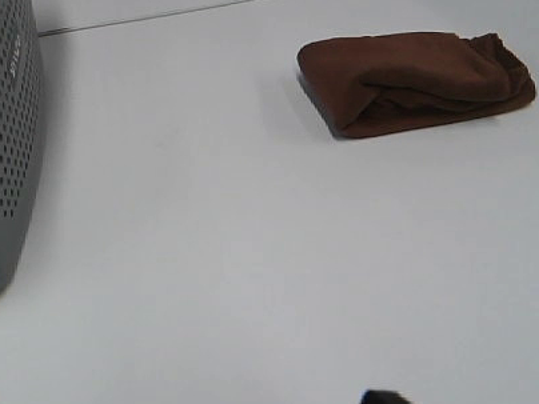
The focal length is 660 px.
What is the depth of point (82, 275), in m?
0.471
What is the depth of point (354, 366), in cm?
41.0
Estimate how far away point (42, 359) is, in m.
0.426
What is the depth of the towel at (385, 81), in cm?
56.8
